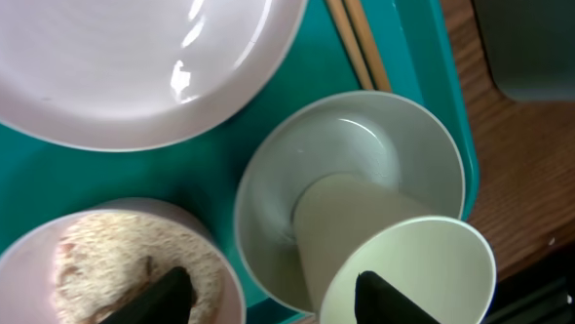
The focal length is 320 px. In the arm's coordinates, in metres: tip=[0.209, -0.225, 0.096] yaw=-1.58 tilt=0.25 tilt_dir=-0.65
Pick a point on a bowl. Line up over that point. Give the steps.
Bowl: at (17, 320)
Spot straight below the gripper: (252, 204)
Error right in the picture ~ -0.119 m
Error up in the picture ~ -0.058 m
Picture right, in the arm's axes = (cos(yaw), sin(yaw)) = (cos(-1.58), sin(-1.58)) = (-0.009, -1.000)
Picture up, in the arm's axes = (-sin(yaw), cos(yaw)) = (1.000, -0.009)
Move = error right * picture right + error up * picture up = -0.119 * (-0.009, -1.000) + (-0.058) * (1.000, -0.009) = (-0.057, 0.120) m
Target = tip + move = (0.209, -0.225) + (-0.057, 0.120) = (0.152, -0.105) m
Distance to move = sqrt((-0.057)**2 + 0.120**2) = 0.133 m
Lined up before the move (within 0.02 m)? 0.133 >= 0.02, so no
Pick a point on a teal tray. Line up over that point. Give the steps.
Teal tray: at (32, 180)
Spot straight below the gripper: (252, 204)
Error right in the picture ~ -0.119 m
Error up in the picture ~ 0.007 m
Picture right, in the arm's axes = (cos(yaw), sin(yaw)) = (cos(-1.58), sin(-1.58)) = (-0.009, -1.000)
Picture up, in the arm's axes = (-sin(yaw), cos(yaw)) = (1.000, -0.009)
Move = error right * picture right + error up * picture up = -0.119 * (-0.009, -1.000) + 0.007 * (1.000, -0.009) = (0.008, 0.119) m
Target = tip + move = (0.209, -0.225) + (0.008, 0.119) = (0.217, -0.106) m
Distance to move = sqrt(0.008**2 + 0.119**2) = 0.119 m
Lined up before the move (within 0.02 m)? 0.119 >= 0.02, so no
